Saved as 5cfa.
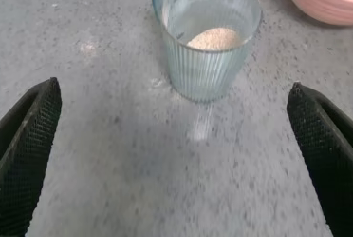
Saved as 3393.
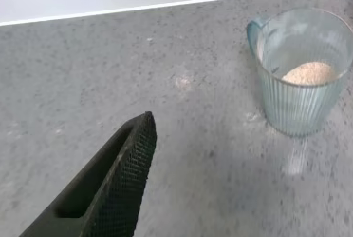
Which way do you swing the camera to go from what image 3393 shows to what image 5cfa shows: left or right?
Right.
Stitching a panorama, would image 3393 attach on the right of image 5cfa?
No.
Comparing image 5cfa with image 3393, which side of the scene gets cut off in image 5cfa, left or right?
Left.
